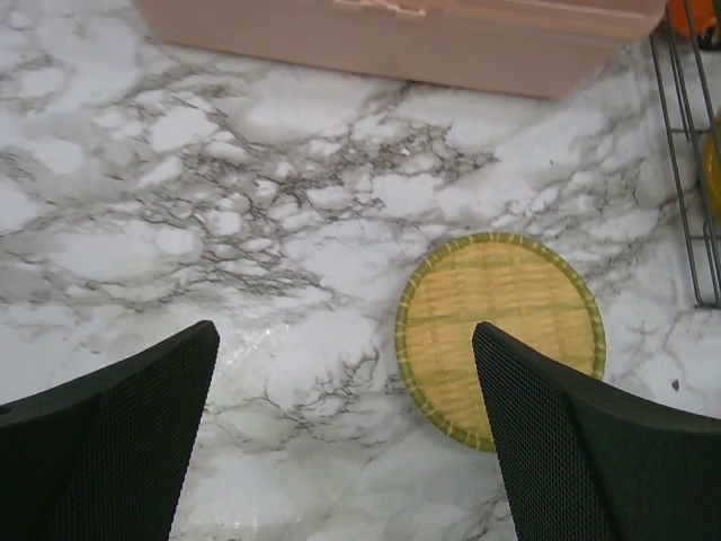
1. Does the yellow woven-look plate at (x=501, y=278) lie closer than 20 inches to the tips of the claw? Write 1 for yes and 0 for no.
1
